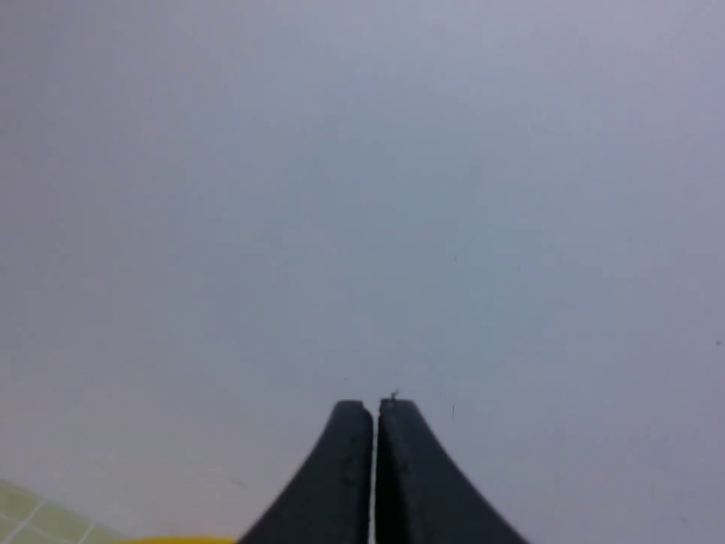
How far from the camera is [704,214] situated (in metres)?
0.62

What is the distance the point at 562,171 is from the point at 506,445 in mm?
258

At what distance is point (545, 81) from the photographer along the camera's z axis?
0.61 metres

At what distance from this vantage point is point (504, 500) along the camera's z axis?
2.101 feet

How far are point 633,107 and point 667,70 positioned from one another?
0.04 metres

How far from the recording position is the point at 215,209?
608mm

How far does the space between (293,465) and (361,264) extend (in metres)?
0.20

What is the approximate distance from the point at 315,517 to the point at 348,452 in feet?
0.05

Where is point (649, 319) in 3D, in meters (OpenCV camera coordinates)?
(0.265, 0.044, 0.630)

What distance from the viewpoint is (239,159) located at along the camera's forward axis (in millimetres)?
605

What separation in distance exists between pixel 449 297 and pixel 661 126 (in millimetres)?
242

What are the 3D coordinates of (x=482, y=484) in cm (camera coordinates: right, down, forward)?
(11.3, 20.0, 63.9)

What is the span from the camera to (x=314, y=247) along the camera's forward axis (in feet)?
2.01

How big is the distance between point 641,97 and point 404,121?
21.1 cm

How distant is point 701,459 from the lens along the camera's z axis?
644 mm

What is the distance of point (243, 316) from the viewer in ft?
2.03

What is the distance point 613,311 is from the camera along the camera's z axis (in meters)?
0.63

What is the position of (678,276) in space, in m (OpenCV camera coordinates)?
(0.290, 0.005, 0.627)
